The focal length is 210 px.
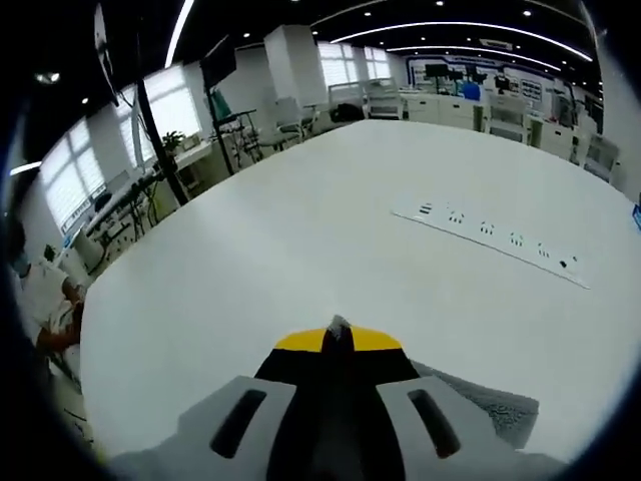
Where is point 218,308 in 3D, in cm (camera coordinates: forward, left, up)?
(18.7, 11.6, -7.6)

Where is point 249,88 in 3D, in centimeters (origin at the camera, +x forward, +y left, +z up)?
(358.2, 178.0, 317.9)

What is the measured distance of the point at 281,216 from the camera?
0.30m

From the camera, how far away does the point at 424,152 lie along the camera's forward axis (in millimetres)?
419

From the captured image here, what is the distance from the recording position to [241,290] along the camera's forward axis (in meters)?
0.20

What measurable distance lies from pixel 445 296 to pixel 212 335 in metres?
0.21

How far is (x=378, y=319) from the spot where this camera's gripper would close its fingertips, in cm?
4.0

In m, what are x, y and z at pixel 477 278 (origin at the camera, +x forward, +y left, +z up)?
(0.161, -0.136, -0.041)

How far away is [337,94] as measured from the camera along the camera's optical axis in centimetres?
232.0

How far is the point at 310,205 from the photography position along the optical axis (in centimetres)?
31.0

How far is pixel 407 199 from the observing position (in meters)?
0.28

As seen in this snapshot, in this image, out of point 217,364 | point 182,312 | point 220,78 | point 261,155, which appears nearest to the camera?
point 217,364

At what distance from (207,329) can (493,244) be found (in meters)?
0.31

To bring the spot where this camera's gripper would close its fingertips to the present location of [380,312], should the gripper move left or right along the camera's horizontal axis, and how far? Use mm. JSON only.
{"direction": "right", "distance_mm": 28}

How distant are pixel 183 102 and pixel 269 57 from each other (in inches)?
77.62

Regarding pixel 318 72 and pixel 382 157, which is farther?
pixel 318 72

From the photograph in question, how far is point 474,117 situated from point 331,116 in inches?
65.92

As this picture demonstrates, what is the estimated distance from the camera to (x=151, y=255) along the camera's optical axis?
296mm

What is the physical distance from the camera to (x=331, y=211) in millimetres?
287

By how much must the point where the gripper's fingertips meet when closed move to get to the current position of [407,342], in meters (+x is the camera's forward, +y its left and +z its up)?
(0.008, -0.045, -0.024)

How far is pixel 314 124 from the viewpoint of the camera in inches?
123.31

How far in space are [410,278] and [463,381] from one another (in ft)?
0.34

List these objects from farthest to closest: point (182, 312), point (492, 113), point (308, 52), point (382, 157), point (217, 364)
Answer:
point (308, 52)
point (492, 113)
point (382, 157)
point (182, 312)
point (217, 364)

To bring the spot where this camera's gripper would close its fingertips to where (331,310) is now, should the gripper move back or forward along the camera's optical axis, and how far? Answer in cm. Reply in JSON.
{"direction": "forward", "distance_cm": 4.3}

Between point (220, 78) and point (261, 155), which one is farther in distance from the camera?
point (261, 155)

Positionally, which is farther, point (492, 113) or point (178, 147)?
point (178, 147)

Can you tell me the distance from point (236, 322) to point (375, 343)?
141 mm
